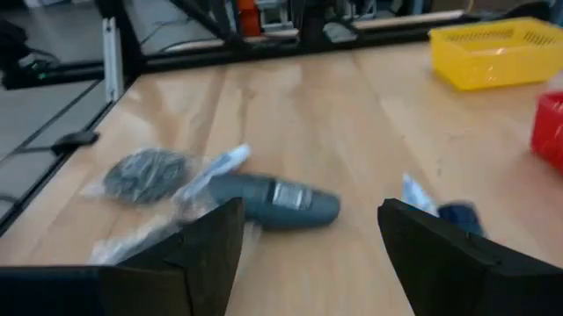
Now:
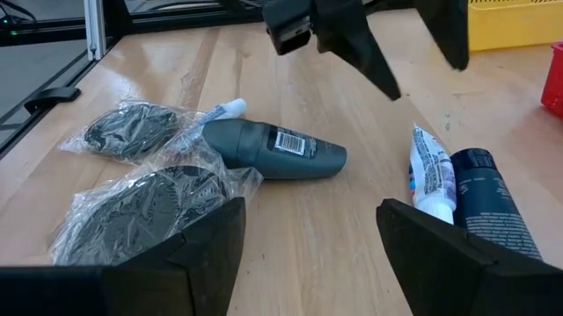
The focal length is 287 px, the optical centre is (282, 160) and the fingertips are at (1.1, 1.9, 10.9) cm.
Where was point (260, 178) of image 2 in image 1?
[260, 230]
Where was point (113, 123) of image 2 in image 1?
[129, 169]
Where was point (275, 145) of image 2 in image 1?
[274, 198]
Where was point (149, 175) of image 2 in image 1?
[160, 229]
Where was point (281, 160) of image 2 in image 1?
[280, 210]
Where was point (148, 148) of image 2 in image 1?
[160, 196]
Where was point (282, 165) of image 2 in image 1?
[280, 215]
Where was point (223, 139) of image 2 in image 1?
[226, 192]
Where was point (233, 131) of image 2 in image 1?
[236, 185]
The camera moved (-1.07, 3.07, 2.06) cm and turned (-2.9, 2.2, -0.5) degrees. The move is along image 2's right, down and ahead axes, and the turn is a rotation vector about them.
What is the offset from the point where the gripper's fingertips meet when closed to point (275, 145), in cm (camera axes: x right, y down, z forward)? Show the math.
Same point in image 1: (274, 198)
Lens distortion: small
With the camera's turn undone = (274, 198) rotated by (2.9, -2.2, 0.5) degrees = (263, 183)
Shift in y = 183 - 145 = 38 px
Pixels from centre = 183 - 160 = 23 px
Depth = (focal length * move down - pixels from centre * move ahead) / shift = (287 * 3.07 - 23 * 2.06) / 38 = (881.09 - 47.38) / 38 = 833.71 / 38 = 21.9 cm
Right of the camera = (x - centre x) * depth / focal length = (275 - 282) * 21.9 / 287 = -0.5 cm
Down from the camera = (y - centre y) * depth / focal length = (145 - 160) * 21.9 / 287 = -1.1 cm
From the fingertips = (right, down, depth) - fingertips = (-0.5, -1.1, 21.9) - (1.1, 1.9, 10.9) = (-1.6, -3.0, 11.0) cm
Between the fingers? no
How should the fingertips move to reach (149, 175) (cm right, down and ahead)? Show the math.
Same point in image 1: (160, 229)
Lens distortion: small
With the camera's turn undone = (160, 229) rotated by (2.9, -2.2, 0.5) degrees = (148, 214)
Shift in y = 214 - 175 = 39 px
Pixels from centre = 214 - 160 = 54 px
Depth = (focal length * move down - pixels from centre * move ahead) / shift = (287 * 3.07 - 54 * 2.06) / 39 = (881.09 - 111.24) / 39 = 769.85 / 39 = 19.7 cm
Right of the camera = (x - centre x) * depth / focal length = (149 - 282) * 19.7 / 287 = -9.1 cm
Down from the camera = (y - centre y) * depth / focal length = (175 - 160) * 19.7 / 287 = 1.0 cm
From the fingertips = (right, down, depth) - fingertips = (-9.1, 1.0, 19.7) - (1.1, 1.9, 10.9) = (-10.2, -0.9, 8.8) cm
Between the fingers? no
